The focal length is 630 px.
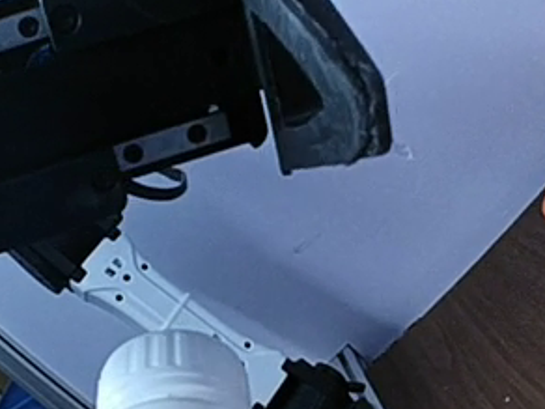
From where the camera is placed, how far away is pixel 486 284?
2.185 feet

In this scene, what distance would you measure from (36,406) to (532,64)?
2.818 ft

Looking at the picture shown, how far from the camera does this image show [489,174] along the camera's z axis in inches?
29.55

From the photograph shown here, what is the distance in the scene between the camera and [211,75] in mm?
179

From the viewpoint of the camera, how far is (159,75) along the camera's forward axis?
0.571 feet

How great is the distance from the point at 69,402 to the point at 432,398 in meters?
0.43

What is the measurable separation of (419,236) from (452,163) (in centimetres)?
9.6

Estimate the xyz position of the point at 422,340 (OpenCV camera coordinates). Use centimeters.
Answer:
(16.8, 14.9, 68.0)

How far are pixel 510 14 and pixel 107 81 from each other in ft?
2.20

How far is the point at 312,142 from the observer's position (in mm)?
144

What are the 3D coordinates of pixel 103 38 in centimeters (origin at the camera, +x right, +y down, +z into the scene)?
(-4.3, -4.3, 15.6)

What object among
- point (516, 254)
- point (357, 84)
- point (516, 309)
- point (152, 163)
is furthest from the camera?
point (516, 254)

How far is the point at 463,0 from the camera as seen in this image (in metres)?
0.70

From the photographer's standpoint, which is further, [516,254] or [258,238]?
[258,238]

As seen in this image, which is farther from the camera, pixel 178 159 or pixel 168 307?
pixel 168 307

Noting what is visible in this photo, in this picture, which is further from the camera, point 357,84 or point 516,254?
point 516,254

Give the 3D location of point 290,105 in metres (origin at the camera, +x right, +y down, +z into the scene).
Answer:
(0.005, -0.024, 0.156)

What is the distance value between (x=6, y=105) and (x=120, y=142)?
3.4 centimetres

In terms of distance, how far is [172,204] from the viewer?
0.70m

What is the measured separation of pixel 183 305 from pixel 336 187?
0.27 meters

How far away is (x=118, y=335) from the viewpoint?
725mm

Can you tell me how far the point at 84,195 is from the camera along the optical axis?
170 mm

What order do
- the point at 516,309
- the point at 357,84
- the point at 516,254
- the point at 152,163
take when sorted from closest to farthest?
the point at 357,84 → the point at 152,163 → the point at 516,309 → the point at 516,254
